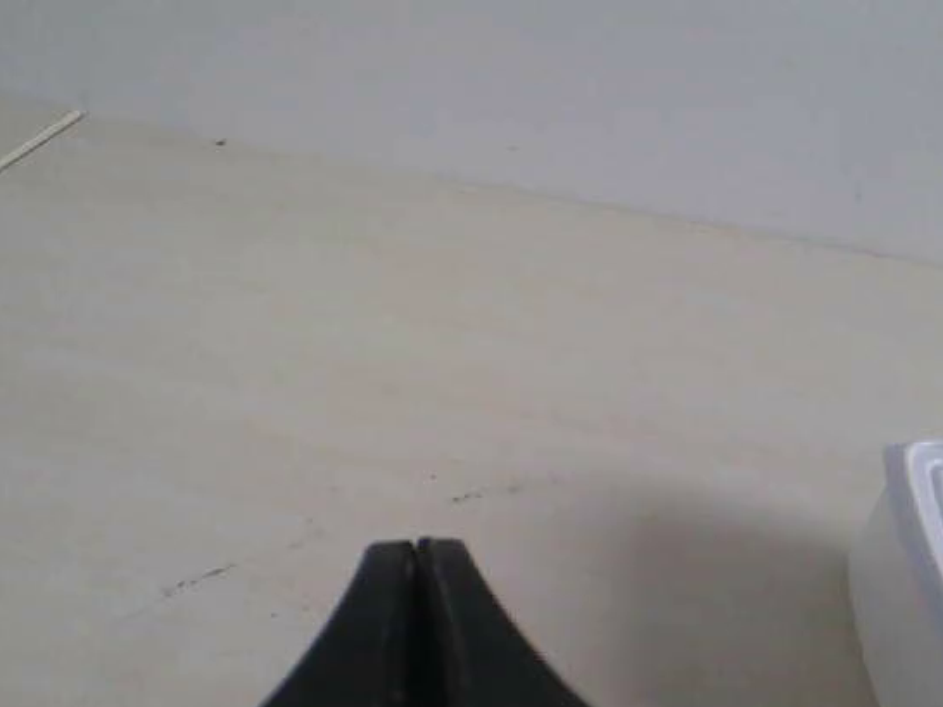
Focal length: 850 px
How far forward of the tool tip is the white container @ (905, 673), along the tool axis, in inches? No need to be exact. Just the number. 6
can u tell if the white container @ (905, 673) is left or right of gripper right
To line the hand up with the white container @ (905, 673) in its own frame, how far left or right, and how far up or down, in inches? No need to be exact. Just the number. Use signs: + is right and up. 7, -6
